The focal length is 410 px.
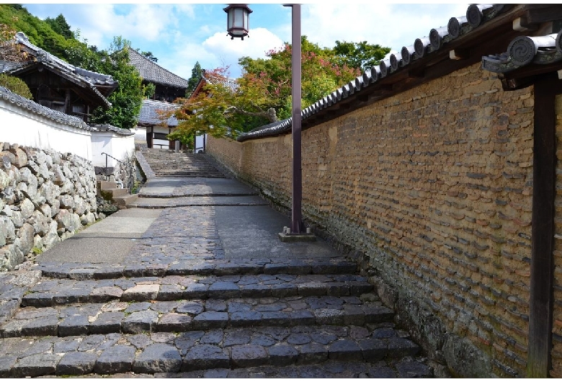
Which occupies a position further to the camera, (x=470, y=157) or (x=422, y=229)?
(x=422, y=229)

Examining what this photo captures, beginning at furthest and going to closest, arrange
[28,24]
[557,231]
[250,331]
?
[28,24] → [250,331] → [557,231]

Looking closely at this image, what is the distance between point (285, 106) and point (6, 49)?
404 inches

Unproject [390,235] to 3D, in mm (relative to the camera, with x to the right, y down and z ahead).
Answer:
(1465, 591, 5406)

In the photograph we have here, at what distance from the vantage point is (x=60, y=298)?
4965 millimetres

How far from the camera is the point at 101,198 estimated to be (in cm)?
1127

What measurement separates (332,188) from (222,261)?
268 centimetres

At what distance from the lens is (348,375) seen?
3896 millimetres

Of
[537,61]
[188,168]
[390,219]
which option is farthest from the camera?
[188,168]

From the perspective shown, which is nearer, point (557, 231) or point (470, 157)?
point (557, 231)

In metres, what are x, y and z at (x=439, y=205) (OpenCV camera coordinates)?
(1.66, 0.15, 4.26)

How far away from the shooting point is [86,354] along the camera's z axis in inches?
158

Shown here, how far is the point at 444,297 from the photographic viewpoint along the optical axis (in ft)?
13.5

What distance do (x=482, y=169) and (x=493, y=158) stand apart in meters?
0.17

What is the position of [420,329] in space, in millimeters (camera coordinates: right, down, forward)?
(1511, 1496, 4395)

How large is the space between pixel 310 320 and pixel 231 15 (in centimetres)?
587

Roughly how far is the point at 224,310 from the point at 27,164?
13.2ft

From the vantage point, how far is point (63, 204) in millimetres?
7852

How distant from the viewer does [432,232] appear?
4402 mm

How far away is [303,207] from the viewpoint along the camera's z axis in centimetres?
960

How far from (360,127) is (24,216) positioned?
535 centimetres

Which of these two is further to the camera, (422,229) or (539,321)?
(422,229)

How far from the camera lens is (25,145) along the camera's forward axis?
646 cm
